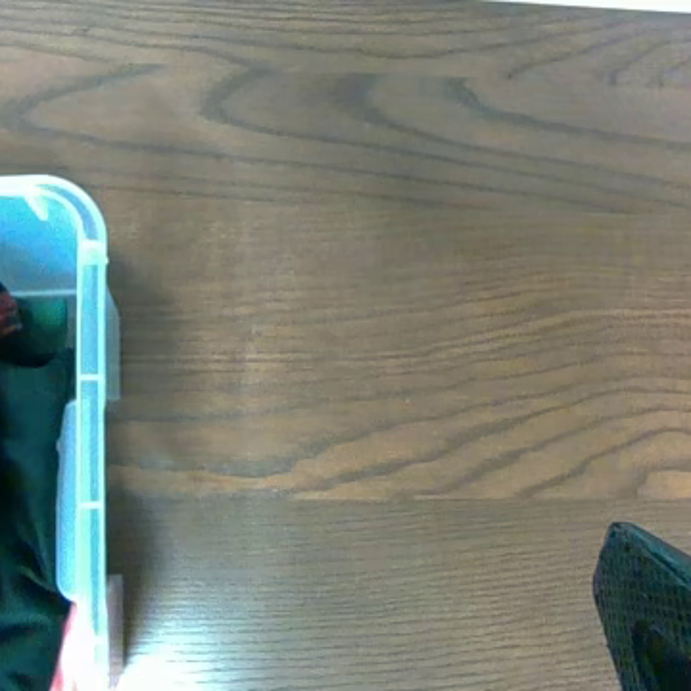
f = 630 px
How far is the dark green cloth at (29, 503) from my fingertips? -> 20.7 cm.
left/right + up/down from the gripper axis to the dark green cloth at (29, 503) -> 11.2 cm to the left and 10.2 cm down.
